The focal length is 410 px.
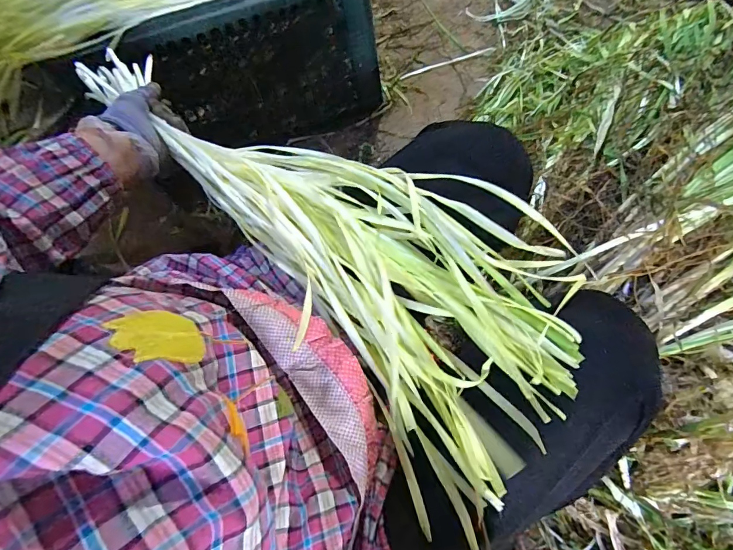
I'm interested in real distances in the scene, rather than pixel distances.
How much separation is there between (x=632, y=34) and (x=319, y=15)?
541 millimetres

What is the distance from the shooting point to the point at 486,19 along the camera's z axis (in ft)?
3.088

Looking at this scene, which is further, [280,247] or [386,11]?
[386,11]

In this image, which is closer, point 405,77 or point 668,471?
point 668,471

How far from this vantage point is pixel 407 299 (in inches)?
14.36

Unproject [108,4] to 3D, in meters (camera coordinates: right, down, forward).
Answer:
(-0.344, -0.365, 0.578)

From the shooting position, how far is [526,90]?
2.700 ft

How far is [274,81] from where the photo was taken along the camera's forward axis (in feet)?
2.516

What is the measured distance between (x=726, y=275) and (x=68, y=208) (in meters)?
0.655

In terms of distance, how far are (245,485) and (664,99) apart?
591 millimetres

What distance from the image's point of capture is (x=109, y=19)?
1.898 feet

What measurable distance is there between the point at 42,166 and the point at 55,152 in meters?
0.017

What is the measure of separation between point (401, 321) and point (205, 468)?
0.599 ft

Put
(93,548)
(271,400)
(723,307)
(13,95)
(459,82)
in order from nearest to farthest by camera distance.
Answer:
(93,548), (271,400), (723,307), (13,95), (459,82)

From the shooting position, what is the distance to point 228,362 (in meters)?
0.279

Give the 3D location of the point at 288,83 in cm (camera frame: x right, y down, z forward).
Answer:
(-14.3, -35.9, 77.8)

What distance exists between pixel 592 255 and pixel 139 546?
45.5cm

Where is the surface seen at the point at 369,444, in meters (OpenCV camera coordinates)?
(0.004, 0.129, 0.323)

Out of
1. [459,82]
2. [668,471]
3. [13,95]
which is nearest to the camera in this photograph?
[668,471]

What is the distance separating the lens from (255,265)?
1.405 feet

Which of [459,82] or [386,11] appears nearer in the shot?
[459,82]

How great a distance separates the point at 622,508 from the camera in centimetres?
52.3

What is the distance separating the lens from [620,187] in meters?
0.465
